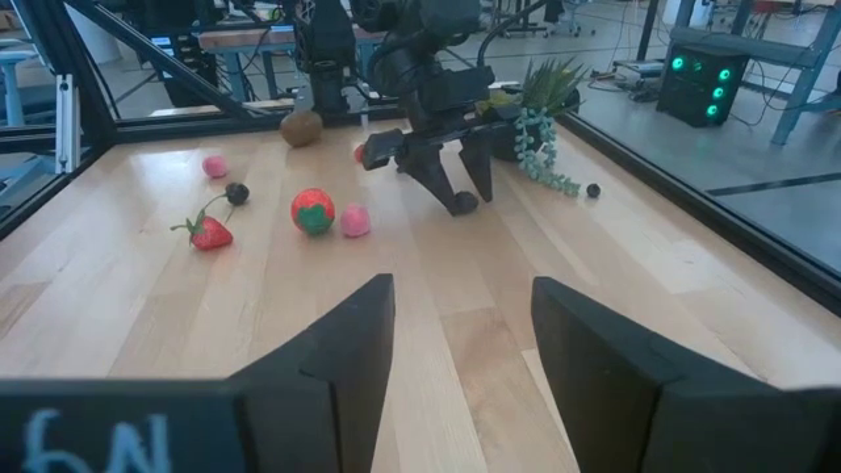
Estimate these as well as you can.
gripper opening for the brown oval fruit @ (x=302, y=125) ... 0.057 m.
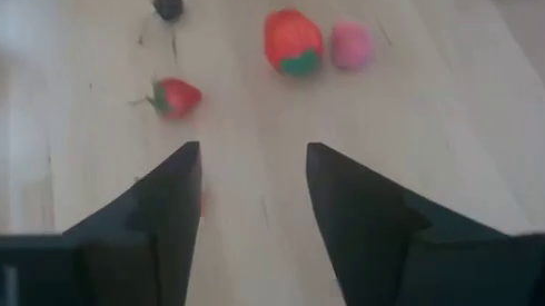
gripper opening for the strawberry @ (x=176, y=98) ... 0.033 m.
